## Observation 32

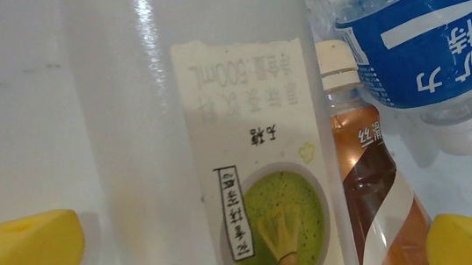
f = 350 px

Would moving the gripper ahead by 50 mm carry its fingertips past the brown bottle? Yes.
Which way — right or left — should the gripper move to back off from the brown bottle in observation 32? left
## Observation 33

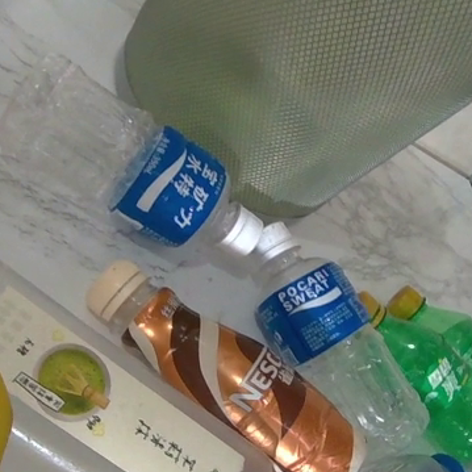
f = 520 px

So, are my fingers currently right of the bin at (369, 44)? No.
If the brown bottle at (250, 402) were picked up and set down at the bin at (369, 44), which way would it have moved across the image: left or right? right
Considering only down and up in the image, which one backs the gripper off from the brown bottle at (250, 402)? up
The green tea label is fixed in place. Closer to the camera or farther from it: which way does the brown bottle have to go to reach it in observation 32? closer
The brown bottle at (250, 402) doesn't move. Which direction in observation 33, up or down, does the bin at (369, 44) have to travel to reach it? down
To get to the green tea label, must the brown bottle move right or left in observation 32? left
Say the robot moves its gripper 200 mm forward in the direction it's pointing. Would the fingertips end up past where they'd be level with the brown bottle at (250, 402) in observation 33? Yes.
